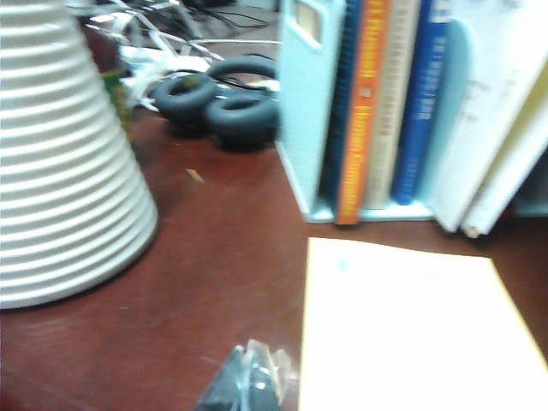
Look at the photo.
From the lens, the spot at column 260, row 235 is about 0.329 metres away.
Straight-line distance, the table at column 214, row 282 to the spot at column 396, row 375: 0.134 metres.
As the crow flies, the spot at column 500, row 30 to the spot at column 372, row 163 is 0.135 metres.
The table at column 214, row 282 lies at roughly 0.281 metres from the camera.
